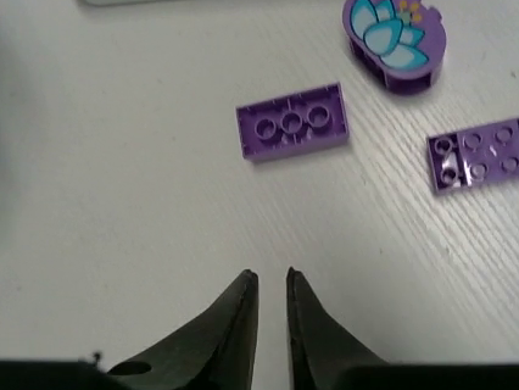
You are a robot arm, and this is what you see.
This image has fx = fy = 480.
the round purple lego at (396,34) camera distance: 25.5 cm.
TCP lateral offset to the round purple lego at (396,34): Right 6.1 cm.
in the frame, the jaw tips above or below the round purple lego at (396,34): Below.
